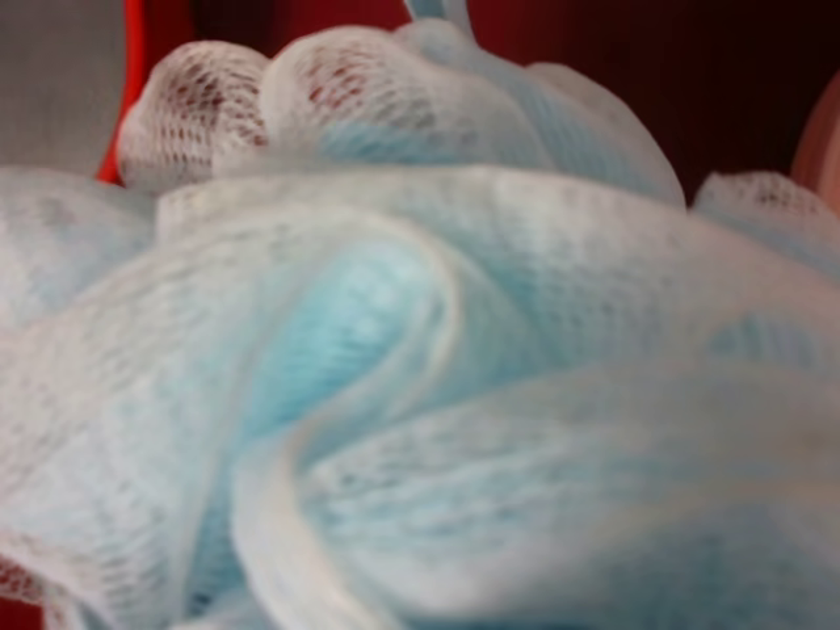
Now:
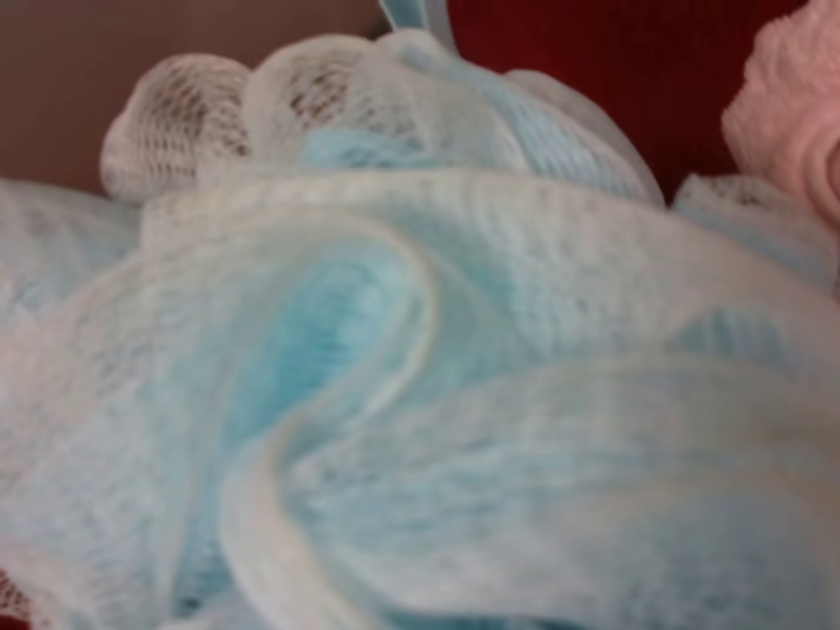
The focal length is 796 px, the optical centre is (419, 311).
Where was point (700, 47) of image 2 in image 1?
out of view
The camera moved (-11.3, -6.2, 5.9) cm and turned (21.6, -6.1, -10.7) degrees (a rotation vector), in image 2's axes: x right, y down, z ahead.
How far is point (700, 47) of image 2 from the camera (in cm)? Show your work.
Match in image 1: out of view, so can't triangulate
Depth ≈ 25.8 cm
